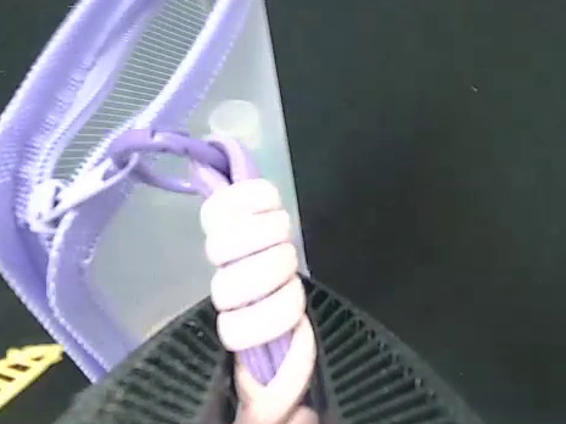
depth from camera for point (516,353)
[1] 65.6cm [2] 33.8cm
[2] 33.8cm
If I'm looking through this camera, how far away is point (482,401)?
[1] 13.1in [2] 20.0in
[1] 13.1in
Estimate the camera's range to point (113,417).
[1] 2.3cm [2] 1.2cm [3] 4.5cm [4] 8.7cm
[4] 8.7cm
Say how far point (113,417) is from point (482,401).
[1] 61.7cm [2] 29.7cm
[2] 29.7cm
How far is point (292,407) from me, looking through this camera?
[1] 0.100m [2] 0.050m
[1] 0.100m
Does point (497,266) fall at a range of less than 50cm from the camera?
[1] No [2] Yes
[2] Yes
